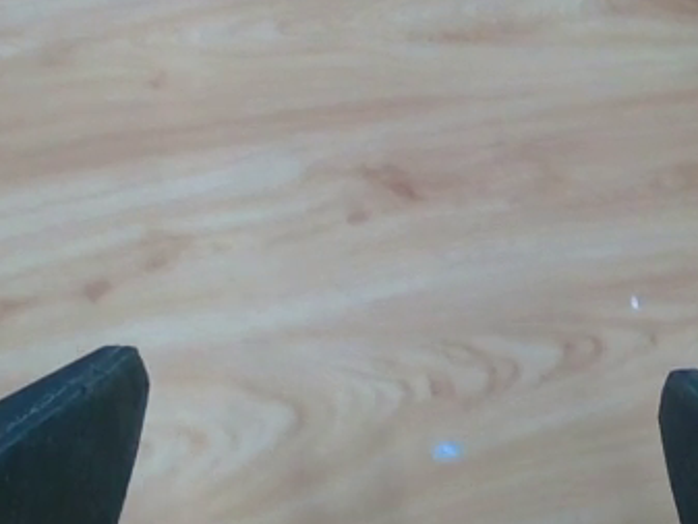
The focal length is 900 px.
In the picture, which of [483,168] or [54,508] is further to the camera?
[483,168]

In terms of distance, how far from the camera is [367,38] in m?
0.38

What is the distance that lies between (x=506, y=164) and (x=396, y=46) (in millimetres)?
77

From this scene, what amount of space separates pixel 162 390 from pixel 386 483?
0.08 metres

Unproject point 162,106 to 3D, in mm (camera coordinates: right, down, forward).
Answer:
(-75, -63, 369)

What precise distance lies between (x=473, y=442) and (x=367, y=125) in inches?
5.39

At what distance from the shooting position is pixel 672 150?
0.33 m

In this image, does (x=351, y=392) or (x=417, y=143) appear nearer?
(x=351, y=392)

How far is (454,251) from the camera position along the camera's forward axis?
0.32 metres

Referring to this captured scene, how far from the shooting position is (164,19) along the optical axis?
0.40 m

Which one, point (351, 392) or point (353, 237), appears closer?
point (351, 392)

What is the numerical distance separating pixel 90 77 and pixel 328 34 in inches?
3.99

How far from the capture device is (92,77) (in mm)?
381

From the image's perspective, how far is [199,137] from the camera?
0.36m

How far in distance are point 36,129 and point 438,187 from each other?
165 mm

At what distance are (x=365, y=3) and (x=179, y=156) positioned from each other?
10.9cm

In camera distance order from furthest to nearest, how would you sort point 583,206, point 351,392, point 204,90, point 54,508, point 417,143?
1. point 204,90
2. point 417,143
3. point 583,206
4. point 351,392
5. point 54,508

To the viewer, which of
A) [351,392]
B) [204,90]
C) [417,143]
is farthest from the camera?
[204,90]

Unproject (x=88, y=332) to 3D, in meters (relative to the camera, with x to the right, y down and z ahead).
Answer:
(-0.089, 0.024, 0.314)

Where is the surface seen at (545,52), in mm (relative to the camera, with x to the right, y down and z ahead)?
(82, -86, 365)

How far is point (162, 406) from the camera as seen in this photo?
0.29 metres

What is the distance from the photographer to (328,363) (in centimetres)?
29.8

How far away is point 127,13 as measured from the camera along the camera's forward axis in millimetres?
401
